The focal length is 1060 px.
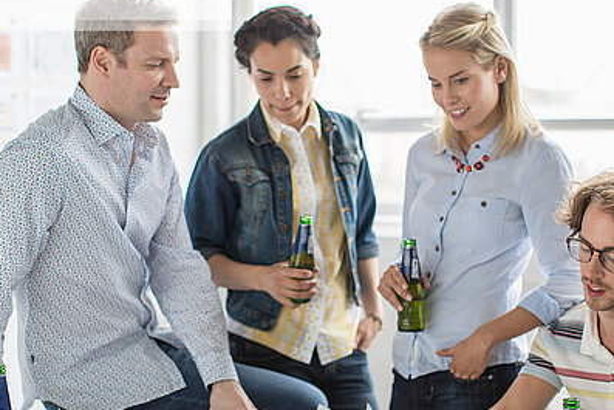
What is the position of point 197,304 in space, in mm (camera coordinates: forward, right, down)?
(2103, -218, 197)

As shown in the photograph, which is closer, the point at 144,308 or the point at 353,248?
the point at 144,308

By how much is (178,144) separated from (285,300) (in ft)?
5.57

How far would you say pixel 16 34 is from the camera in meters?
3.25

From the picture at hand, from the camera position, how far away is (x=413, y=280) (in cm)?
220

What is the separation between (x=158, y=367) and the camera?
2.03 metres

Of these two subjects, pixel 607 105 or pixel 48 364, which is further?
pixel 607 105

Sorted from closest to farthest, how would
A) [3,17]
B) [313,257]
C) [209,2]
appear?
[313,257] < [3,17] < [209,2]

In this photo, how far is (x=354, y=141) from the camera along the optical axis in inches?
100

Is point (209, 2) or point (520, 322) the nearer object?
point (520, 322)

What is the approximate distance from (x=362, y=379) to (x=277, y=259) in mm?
360

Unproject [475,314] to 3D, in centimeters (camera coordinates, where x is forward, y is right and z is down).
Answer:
(217, 35, 23)

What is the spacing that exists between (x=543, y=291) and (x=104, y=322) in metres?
0.86

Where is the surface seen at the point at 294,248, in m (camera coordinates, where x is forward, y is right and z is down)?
(2.30, -0.03, 0.09)

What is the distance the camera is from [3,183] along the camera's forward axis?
6.09ft

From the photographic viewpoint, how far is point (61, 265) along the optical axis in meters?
1.94

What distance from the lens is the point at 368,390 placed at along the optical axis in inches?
99.0

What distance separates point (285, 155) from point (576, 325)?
0.86 metres

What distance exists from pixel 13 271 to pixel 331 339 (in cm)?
85

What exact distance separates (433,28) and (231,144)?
1.82 feet

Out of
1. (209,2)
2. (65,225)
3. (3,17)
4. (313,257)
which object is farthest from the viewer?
(209,2)

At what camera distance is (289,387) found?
83.5 inches

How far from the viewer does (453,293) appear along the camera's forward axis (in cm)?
220
